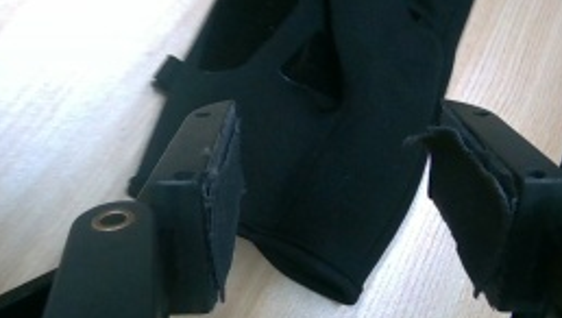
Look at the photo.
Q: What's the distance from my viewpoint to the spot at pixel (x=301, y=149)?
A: It's roughly 0.152 meters from the lens.
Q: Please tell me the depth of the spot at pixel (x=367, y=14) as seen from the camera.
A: Roughly 0.177 meters.
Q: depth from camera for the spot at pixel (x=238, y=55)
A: 0.162 meters from the camera.
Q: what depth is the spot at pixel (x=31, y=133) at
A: About 0.159 meters.
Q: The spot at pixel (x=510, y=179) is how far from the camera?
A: The camera is 0.075 meters from the spot at pixel (x=510, y=179).
